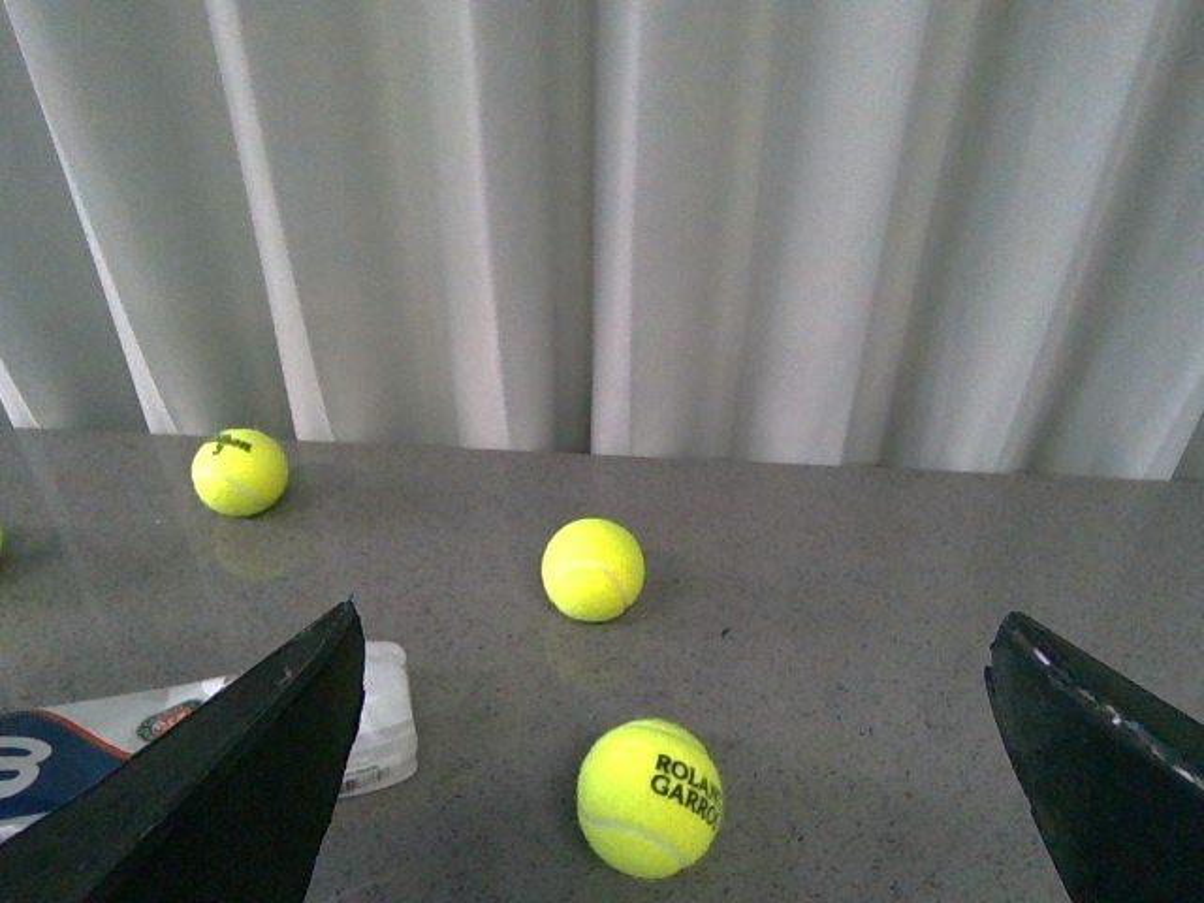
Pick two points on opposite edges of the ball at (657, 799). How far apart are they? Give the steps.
True span ≈ 6.7 cm
Endpoints: (576, 799), (723, 799)
Span in the image = 723 - 576 = 147 px
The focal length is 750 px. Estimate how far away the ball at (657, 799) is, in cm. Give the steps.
Depth = focal length · true span / span in the image = 750 · 6.7 / 147 = 34.2 cm
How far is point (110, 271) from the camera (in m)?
0.609
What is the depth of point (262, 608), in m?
0.506
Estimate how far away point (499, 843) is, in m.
0.364
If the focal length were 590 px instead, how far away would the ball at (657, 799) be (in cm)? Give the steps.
Depth = focal length · true span / span in the image = 590 · 6.7 / 147 = 26.9 cm
